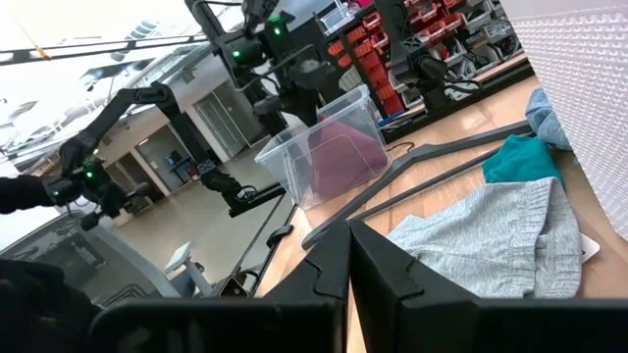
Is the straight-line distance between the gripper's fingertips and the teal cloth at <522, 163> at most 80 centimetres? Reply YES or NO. YES.
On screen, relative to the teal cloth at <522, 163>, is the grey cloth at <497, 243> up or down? Down.
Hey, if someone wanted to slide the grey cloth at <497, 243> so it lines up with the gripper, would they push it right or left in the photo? Left.
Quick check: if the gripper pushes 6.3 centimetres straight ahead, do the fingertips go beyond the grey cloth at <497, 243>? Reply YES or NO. NO.
